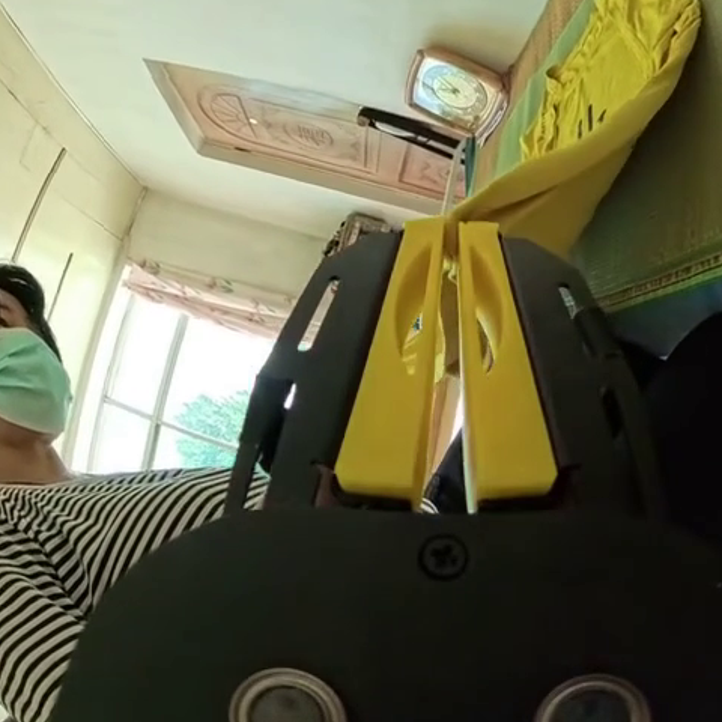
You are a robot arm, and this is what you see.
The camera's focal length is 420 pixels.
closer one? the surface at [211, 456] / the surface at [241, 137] the surface at [241, 137]
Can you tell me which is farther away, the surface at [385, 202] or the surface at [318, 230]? the surface at [318, 230]
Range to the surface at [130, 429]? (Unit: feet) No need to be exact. 12 ft
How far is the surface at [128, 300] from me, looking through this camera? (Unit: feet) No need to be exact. 12 ft
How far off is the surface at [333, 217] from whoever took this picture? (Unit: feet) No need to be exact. 10 ft
